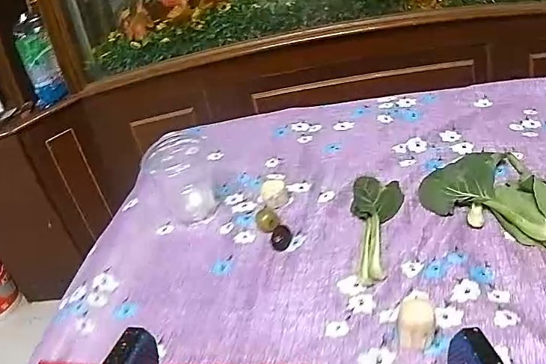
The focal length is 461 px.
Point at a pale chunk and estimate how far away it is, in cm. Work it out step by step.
Location: (416, 321)
Edges: (417, 293), (417, 351)
Span in pixels = 351 - 293 = 58 px
Physical span ≈ 4.2 cm
Depth = focal length · physical span / span in pixels = 461 · 4.2 / 58 = 33.4 cm
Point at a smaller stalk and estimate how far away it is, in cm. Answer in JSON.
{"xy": [374, 229], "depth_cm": 42.9}
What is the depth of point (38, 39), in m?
1.204
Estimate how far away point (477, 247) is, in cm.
38.8
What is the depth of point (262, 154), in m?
0.617
